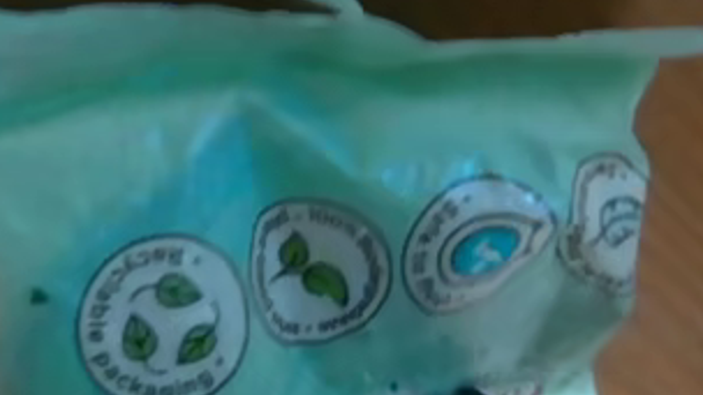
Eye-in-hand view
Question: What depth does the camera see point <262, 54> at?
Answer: The camera is 0.071 m from point <262, 54>.

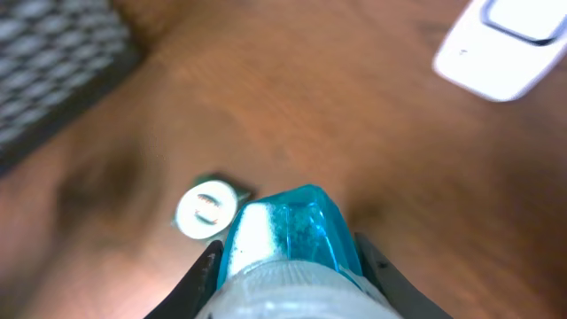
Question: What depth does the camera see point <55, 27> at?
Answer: The camera is 0.296 m from point <55, 27>.

